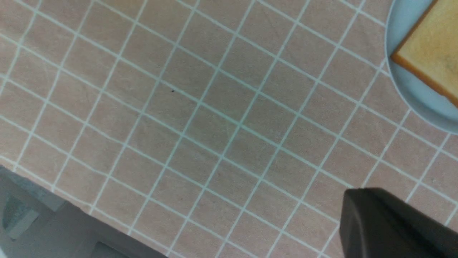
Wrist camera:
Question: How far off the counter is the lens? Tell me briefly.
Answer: The camera is 343 mm above the counter.

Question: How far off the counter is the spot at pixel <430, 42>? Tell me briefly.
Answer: Relative to the counter, the height of the spot at pixel <430, 42> is 19 mm.

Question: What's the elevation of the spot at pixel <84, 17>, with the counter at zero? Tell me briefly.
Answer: Measured up from the counter, the spot at pixel <84, 17> is at 0 mm.

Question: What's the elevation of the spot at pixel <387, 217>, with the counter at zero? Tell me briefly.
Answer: The spot at pixel <387, 217> is 261 mm above the counter.

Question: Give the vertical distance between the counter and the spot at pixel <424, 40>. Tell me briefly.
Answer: Measured up from the counter, the spot at pixel <424, 40> is at 19 mm.

